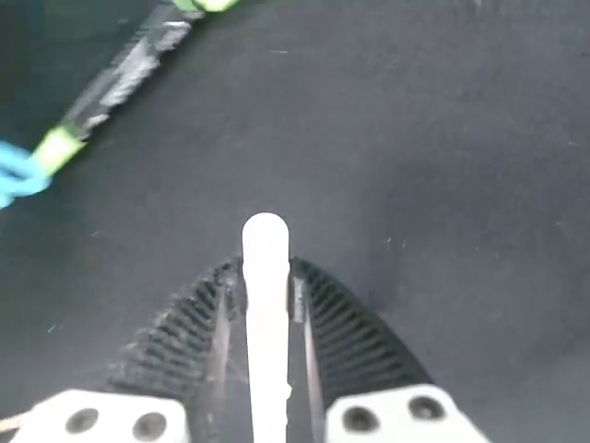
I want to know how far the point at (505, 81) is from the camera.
The camera sees the point at (505, 81) at a depth of 6.3 in.
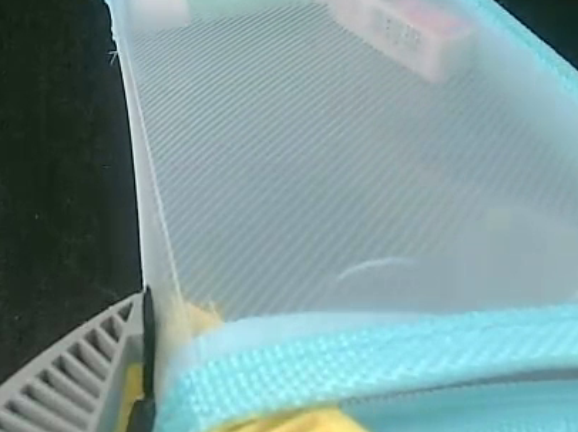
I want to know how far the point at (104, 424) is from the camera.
The camera sees the point at (104, 424) at a depth of 3.9 in.
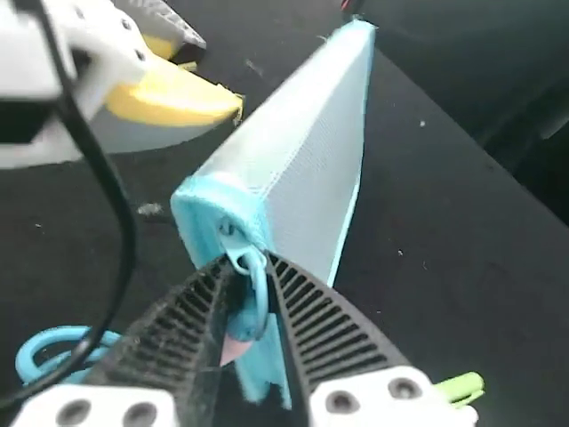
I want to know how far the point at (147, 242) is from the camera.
The camera sees the point at (147, 242) at a depth of 10.2 in.
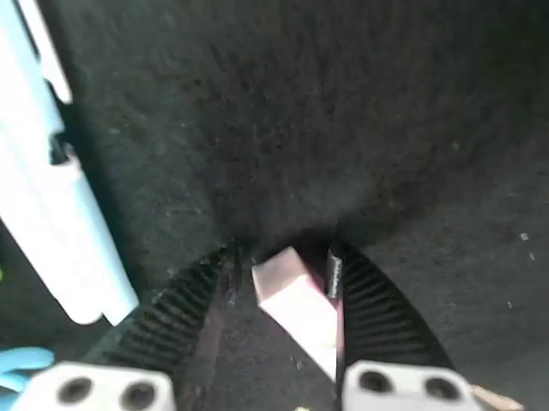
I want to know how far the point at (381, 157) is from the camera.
The camera sees the point at (381, 157) at a depth of 4.2 in.
